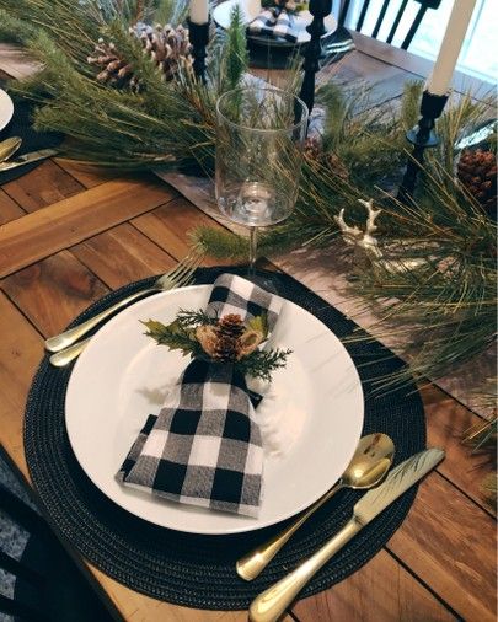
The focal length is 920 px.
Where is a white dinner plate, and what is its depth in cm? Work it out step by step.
Pixel: (289, 403)
Edges: (68, 398), (360, 425)
Span in pixels = sqrt((360 - 68)^2 + (425 - 398)^2) = 293 px
Real span: about 26.7 cm
Depth = focal length * real span / span in pixels = 920 * 26.7 / 293 = 83.8 cm
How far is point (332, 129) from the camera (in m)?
1.09
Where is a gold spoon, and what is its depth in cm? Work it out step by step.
Pixel: (352, 477)
Edges: (239, 575), (391, 441)
Span in pixels = sqrt((391 - 239)^2 + (575 - 441)^2) = 203 px
Real span: about 17.8 cm
Depth = focal length * real span / span in pixels = 920 * 17.8 / 203 = 80.7 cm
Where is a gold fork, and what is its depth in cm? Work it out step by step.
Pixel: (159, 285)
Edges: (49, 350), (202, 257)
Span in pixels = sqrt((202 - 49)^2 + (350 - 257)^2) = 179 px
Real span: about 19.0 cm
Depth = focal length * real span / span in pixels = 920 * 19.0 / 179 = 97.7 cm
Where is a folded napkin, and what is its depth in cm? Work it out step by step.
Pixel: (208, 424)
Edges: (186, 500), (245, 279)
Span in pixels = sqrt((245 - 186)^2 + (500 - 279)^2) = 229 px
Real span: about 19.3 cm
Depth = focal length * real span / span in pixels = 920 * 19.3 / 229 = 77.5 cm
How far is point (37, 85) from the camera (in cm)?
124.9
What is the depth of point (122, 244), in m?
1.05
